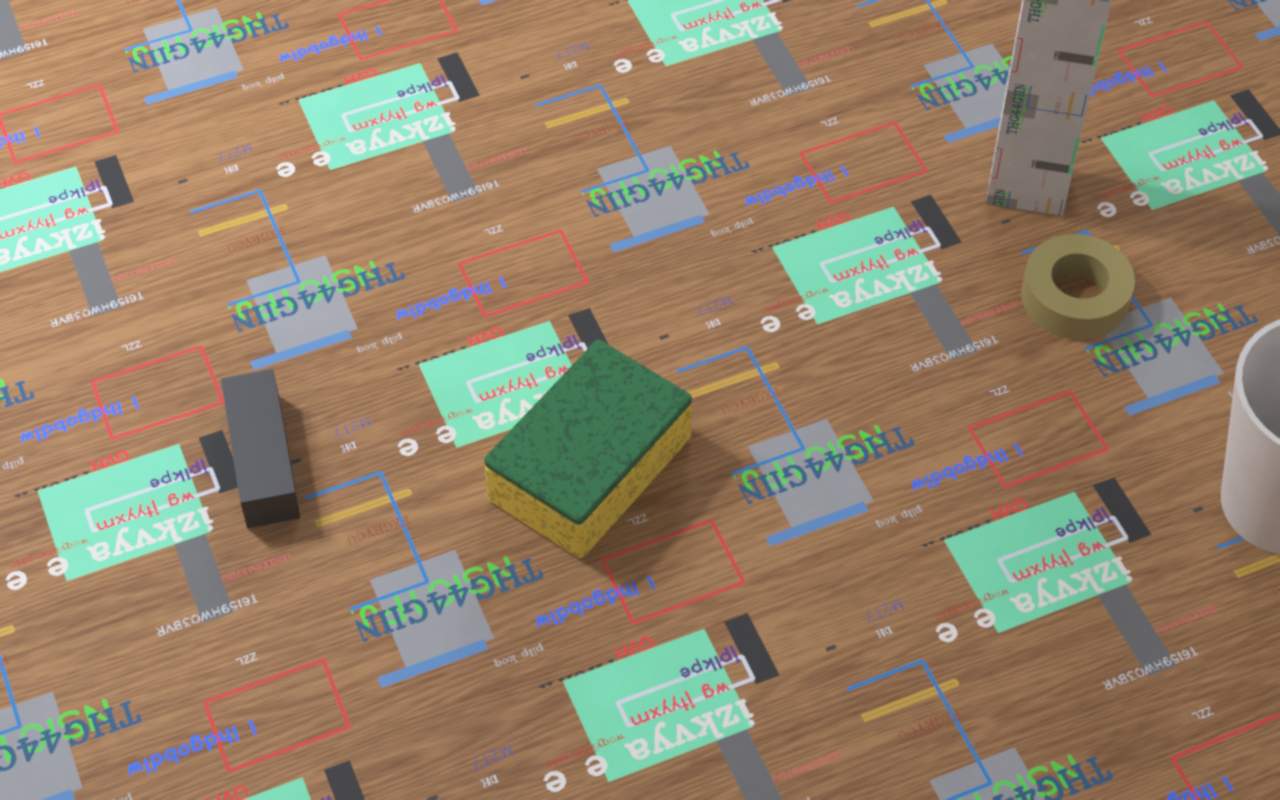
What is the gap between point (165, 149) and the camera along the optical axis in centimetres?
136.2

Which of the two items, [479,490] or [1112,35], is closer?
[479,490]

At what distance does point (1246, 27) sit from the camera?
55.88 inches

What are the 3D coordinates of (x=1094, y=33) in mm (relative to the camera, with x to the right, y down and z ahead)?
(238, -192, 1213)

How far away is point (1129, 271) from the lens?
128.4 cm

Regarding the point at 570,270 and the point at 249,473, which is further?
the point at 570,270

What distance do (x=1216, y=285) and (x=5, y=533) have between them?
26.54 inches

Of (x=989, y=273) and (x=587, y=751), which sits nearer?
(x=587, y=751)

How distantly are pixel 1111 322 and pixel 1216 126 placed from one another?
17.4 cm

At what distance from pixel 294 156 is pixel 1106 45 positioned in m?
0.494

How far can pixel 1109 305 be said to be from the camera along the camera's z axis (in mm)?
1270

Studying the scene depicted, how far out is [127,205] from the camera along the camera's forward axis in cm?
133.7

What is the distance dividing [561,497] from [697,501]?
0.083 metres

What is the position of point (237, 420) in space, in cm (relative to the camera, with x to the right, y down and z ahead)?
(-21.1, 1.1, 121.9)

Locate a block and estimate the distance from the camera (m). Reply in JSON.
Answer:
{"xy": [260, 449], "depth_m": 1.208}

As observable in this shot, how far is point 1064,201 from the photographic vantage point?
52.01 inches

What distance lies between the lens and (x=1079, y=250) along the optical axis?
1293mm

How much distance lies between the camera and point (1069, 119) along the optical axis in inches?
49.89
